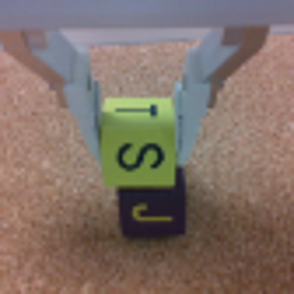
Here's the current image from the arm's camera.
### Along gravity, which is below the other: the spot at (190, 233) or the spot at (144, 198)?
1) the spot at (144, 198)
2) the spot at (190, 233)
2)

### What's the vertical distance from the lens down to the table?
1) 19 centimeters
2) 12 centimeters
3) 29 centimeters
1)

